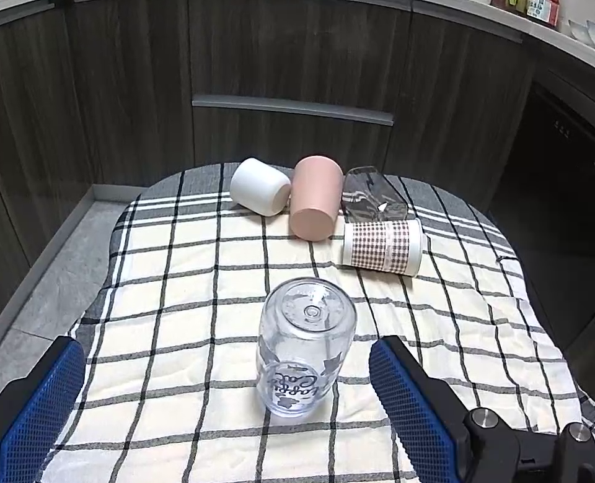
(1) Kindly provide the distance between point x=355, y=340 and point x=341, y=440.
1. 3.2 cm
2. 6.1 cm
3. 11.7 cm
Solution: 3
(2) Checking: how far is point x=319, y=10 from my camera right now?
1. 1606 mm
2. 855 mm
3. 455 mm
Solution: 2
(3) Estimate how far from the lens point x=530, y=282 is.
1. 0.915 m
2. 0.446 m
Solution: 1
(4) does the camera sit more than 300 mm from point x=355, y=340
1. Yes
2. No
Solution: 1
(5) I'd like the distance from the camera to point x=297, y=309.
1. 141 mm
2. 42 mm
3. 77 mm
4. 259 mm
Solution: 4
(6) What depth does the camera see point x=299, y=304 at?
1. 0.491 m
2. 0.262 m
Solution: 2
